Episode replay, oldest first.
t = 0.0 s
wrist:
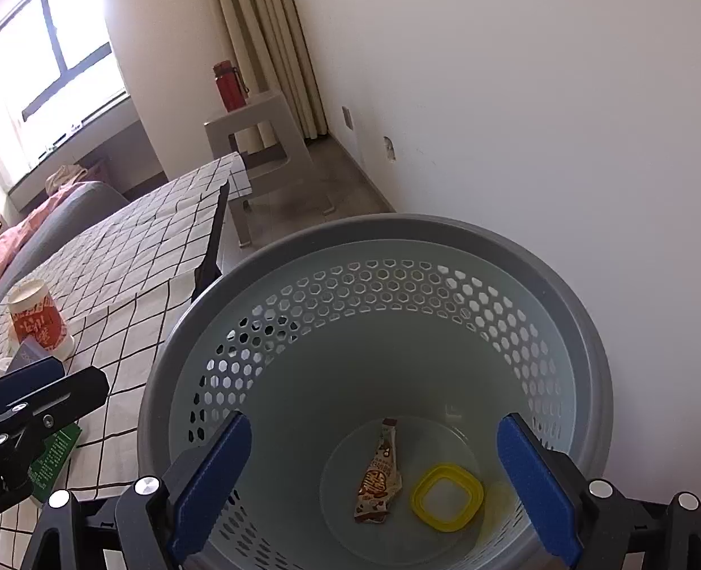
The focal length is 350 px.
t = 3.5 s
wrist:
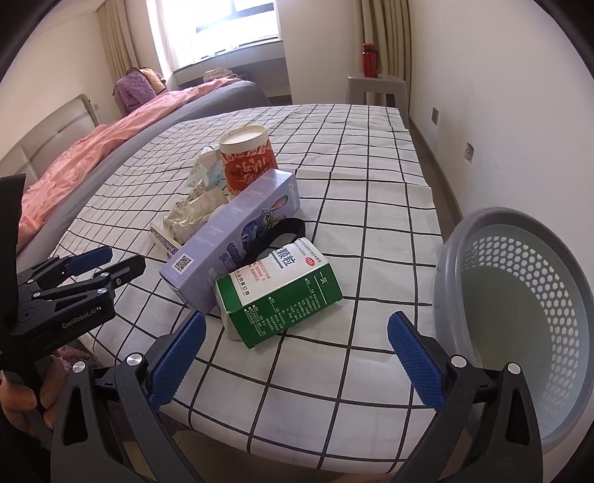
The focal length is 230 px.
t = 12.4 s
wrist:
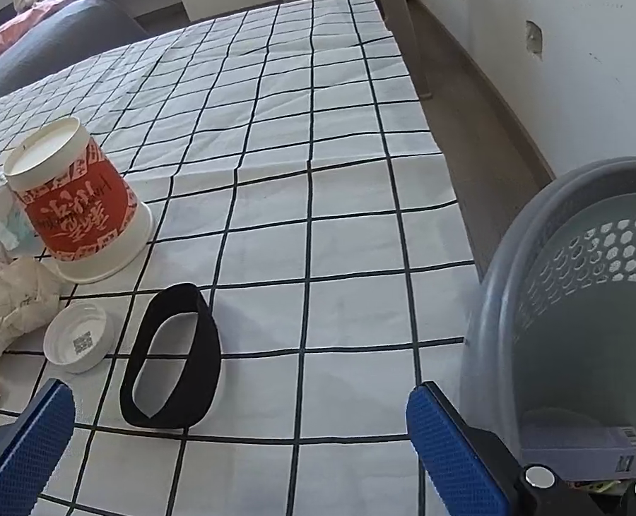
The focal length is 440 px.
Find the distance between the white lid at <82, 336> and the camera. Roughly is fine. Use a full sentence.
The depth of the white lid at <82, 336> is 203 mm.
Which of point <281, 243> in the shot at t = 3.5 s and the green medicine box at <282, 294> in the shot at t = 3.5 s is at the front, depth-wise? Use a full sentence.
Of point <281, 243> in the shot at t = 3.5 s and the green medicine box at <282, 294> in the shot at t = 3.5 s, the one in front from the camera's view is the green medicine box at <282, 294> in the shot at t = 3.5 s.
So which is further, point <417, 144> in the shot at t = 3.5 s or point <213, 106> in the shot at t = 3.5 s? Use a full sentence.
For point <417, 144> in the shot at t = 3.5 s versus point <213, 106> in the shot at t = 3.5 s, the deeper object is point <417, 144> in the shot at t = 3.5 s.
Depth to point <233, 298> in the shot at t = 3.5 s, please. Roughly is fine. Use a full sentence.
Relative to the camera, point <233, 298> in the shot at t = 3.5 s sits at a depth of 147 mm.
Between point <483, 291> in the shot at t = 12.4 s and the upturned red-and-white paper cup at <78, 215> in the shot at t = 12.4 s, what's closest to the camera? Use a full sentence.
Looking at point <483, 291> in the shot at t = 12.4 s and the upturned red-and-white paper cup at <78, 215> in the shot at t = 12.4 s, what sits nearer the lens is point <483, 291> in the shot at t = 12.4 s.
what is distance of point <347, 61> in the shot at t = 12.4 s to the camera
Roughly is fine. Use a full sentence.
As far as I can tell, point <347, 61> in the shot at t = 12.4 s is 352 mm from the camera.
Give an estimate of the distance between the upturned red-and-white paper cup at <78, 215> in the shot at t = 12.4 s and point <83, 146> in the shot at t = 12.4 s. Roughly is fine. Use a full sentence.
The real-world distance between the upturned red-and-white paper cup at <78, 215> in the shot at t = 12.4 s and point <83, 146> in the shot at t = 12.4 s is approximately 38 mm.
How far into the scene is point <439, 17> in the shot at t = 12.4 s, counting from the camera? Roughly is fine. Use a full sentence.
The distance between the lens and point <439, 17> in the shot at t = 12.4 s is 1316 mm.
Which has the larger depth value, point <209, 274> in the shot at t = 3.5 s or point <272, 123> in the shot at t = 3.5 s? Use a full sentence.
Given point <209, 274> in the shot at t = 3.5 s and point <272, 123> in the shot at t = 3.5 s, the farther one from the lens is point <272, 123> in the shot at t = 3.5 s.
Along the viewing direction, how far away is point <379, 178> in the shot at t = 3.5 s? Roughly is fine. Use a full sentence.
Point <379, 178> in the shot at t = 3.5 s sits 262 mm from the camera.
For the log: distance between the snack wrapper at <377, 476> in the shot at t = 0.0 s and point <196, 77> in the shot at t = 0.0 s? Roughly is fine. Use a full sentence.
The 3D distance between the snack wrapper at <377, 476> in the shot at t = 0.0 s and point <196, 77> in the shot at t = 0.0 s comes to 2118 mm.
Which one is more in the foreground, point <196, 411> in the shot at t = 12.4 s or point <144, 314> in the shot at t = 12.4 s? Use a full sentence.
Depth-wise, of point <196, 411> in the shot at t = 12.4 s and point <144, 314> in the shot at t = 12.4 s, the nearer is point <196, 411> in the shot at t = 12.4 s.
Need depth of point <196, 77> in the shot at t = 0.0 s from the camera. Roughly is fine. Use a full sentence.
The picture puts point <196, 77> in the shot at t = 0.0 s at a depth of 1602 mm.
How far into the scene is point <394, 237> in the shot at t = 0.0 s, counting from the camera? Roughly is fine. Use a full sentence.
Measured from the camera, point <394, 237> in the shot at t = 0.0 s is 262 mm away.
